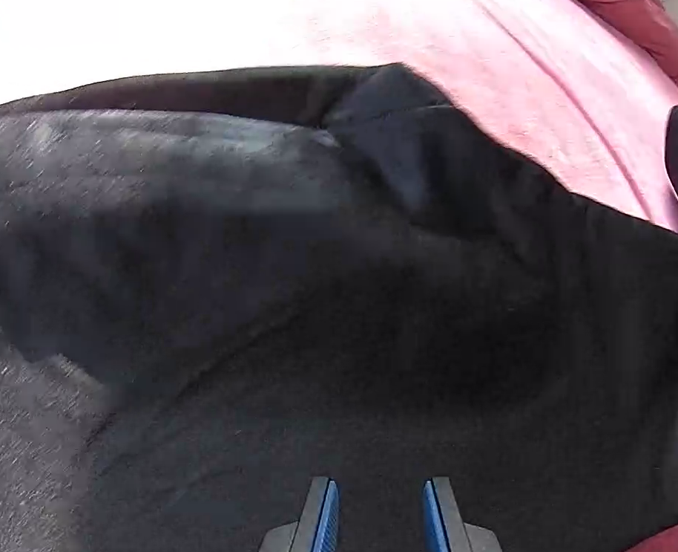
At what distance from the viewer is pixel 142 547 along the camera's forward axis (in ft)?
0.372

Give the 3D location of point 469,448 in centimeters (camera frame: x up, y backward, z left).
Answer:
(-6.8, -16.8, -5.2)

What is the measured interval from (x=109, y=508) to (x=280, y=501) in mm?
56

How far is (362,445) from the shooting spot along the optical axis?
0.508 ft

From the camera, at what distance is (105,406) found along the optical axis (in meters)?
0.132

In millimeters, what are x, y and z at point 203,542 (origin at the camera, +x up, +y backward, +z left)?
(-79, -119, 44)

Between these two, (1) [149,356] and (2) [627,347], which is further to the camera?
(2) [627,347]

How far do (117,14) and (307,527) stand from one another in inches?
11.41

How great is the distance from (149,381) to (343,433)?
70 mm

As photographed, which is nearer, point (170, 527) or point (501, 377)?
point (170, 527)

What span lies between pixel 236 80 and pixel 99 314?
126 millimetres

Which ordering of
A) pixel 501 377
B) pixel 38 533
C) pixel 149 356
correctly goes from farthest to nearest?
pixel 501 377 > pixel 149 356 > pixel 38 533

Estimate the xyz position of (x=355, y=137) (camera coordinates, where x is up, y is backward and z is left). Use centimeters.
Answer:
(6.4, -20.5, -0.7)

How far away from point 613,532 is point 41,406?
0.836ft

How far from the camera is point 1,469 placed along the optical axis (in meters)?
0.108

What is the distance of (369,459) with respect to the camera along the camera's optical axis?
15.3 centimetres

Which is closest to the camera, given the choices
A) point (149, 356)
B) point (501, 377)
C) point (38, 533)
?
point (38, 533)

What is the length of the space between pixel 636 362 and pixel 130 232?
26.6 cm

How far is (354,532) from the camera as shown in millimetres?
138

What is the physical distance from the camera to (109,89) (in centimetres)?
19.1

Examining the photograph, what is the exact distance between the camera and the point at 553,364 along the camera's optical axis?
0.201m

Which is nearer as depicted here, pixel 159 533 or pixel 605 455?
pixel 159 533

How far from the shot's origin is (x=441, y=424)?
169mm
